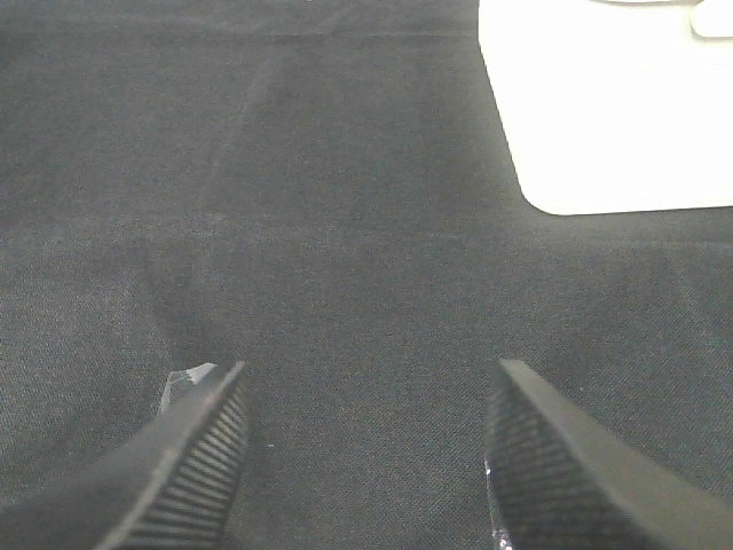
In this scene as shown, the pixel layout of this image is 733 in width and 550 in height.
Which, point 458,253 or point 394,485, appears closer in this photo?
point 394,485

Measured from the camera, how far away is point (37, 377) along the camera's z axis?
1.249ft

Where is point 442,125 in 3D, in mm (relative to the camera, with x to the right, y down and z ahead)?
(68, -117, 516)

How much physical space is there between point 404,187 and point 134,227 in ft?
0.72

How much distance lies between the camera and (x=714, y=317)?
14.99 inches

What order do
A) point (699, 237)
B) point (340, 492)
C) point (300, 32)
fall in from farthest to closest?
point (300, 32)
point (699, 237)
point (340, 492)

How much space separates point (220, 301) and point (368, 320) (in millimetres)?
108

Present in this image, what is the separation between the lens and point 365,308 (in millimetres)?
400

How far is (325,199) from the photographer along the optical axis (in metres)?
0.47

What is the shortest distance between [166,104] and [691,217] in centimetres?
46.8

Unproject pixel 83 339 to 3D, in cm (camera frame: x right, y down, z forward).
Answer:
(-19.5, 5.8, 39.7)

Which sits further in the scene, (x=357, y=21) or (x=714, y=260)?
(x=357, y=21)

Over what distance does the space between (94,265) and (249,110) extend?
203 millimetres

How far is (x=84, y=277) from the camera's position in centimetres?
43.1

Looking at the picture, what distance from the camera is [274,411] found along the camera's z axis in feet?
1.17

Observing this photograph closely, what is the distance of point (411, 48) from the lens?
593mm

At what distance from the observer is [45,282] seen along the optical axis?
430 mm

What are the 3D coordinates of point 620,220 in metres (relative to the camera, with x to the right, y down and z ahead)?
(0.191, -0.026, 0.436)

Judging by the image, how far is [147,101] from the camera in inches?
22.16

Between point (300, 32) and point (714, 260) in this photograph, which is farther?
point (300, 32)

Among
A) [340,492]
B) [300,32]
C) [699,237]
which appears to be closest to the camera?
[340,492]

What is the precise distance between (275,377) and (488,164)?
250mm

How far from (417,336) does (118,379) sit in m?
0.20
